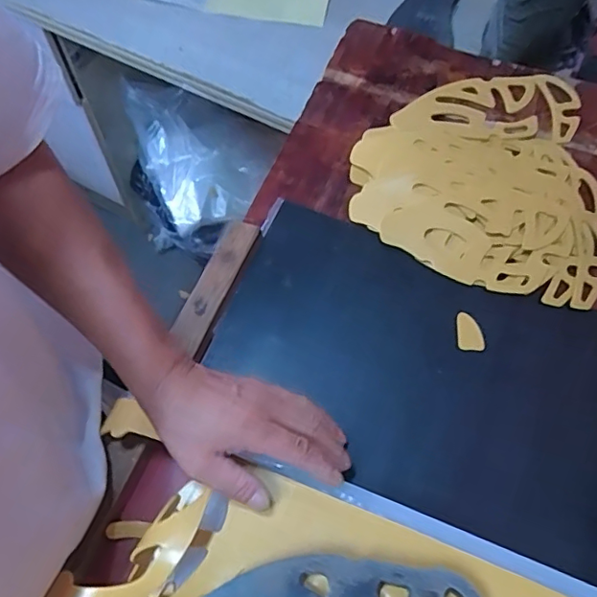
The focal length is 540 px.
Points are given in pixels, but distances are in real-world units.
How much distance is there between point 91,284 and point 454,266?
0.358 m

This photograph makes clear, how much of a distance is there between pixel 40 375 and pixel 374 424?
293 millimetres

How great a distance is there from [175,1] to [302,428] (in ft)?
2.860

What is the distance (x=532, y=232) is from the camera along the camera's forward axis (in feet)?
1.858

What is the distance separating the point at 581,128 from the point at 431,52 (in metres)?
0.214

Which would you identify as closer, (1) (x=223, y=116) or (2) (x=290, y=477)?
(2) (x=290, y=477)

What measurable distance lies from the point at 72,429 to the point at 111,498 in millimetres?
76

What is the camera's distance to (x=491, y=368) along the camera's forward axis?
0.523m

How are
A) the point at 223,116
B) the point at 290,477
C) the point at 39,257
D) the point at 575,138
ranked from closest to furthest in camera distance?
the point at 39,257 < the point at 290,477 < the point at 575,138 < the point at 223,116

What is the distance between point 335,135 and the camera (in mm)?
659

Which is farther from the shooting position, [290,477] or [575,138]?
[575,138]

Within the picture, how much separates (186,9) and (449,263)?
0.728 m

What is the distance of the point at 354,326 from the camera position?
21.51 inches

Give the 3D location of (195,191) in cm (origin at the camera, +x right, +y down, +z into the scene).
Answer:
(-24.2, -24.7, 125.9)

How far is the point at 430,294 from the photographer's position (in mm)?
558

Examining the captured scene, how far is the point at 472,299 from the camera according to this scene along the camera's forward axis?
0.553 metres

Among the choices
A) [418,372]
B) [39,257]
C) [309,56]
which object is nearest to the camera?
[39,257]

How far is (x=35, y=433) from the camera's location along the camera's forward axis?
349 mm

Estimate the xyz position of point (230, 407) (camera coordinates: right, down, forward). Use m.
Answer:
(-0.053, 0.085, 0.411)

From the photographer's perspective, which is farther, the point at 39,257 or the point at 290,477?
the point at 290,477

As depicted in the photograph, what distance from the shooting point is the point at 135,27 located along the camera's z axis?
99.2 cm

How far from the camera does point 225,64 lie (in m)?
0.954

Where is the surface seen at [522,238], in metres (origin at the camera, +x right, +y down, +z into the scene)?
(0.231, -0.061, 0.565)
